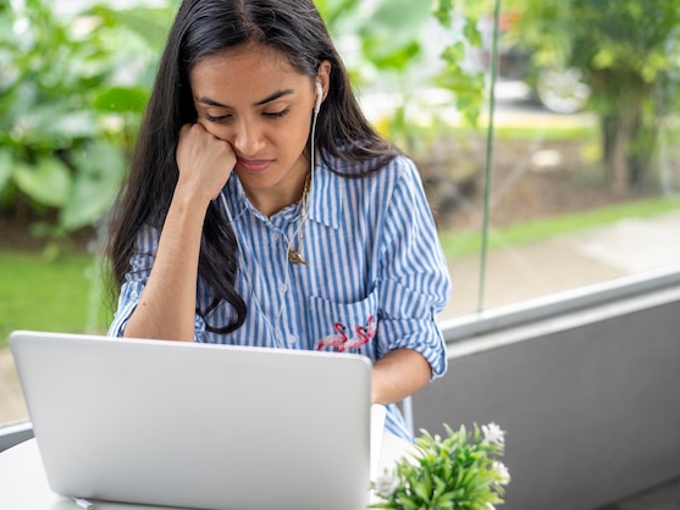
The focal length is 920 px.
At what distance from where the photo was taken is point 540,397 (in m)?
2.31

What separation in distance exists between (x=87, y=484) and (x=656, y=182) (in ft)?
10.2

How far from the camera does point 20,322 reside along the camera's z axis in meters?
2.87

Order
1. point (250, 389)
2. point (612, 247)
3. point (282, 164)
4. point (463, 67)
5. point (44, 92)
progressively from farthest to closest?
point (612, 247) → point (44, 92) → point (463, 67) → point (282, 164) → point (250, 389)

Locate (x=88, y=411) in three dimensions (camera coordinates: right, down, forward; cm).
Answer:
(-30, 19, 110)

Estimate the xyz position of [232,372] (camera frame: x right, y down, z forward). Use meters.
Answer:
(-0.12, 0.13, 1.03)

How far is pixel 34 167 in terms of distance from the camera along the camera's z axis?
9.86 feet

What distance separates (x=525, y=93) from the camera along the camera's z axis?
3.91 meters

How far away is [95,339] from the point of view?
1.05 meters

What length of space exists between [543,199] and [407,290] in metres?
2.54

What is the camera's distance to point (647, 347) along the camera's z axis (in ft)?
8.08

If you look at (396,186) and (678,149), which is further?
(678,149)

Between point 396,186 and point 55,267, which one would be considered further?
point 55,267

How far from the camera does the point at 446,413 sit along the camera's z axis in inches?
84.6

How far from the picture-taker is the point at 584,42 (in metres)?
3.73

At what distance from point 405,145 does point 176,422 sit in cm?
281

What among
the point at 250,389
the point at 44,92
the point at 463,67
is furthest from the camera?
the point at 44,92

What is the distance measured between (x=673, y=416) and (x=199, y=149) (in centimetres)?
172

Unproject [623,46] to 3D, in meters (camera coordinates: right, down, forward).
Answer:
(1.10, -0.81, 3.58)

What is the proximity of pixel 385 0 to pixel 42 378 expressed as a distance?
2409 mm

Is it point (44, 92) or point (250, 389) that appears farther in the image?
point (44, 92)

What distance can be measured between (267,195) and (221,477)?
62 cm

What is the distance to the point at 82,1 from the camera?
105 inches
